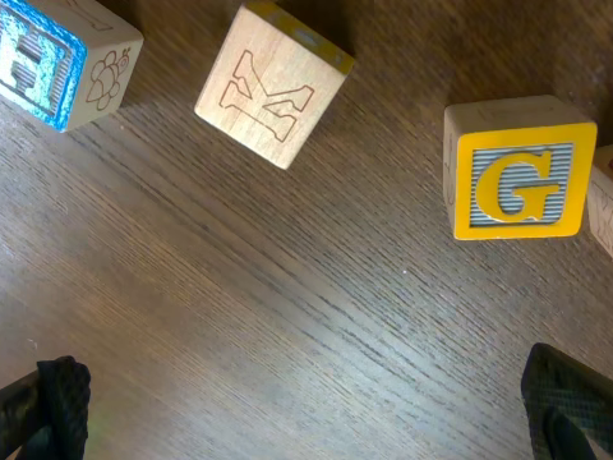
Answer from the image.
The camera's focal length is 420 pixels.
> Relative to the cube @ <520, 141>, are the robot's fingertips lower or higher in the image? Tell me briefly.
In the image, the robot's fingertips appear lower than the cube @ <520, 141>.
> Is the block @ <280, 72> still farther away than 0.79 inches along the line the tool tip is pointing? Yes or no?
Yes
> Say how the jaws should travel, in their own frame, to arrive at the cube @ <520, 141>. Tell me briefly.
Looks like 2 inches to the right, 2 inches up and 1 inch forward.
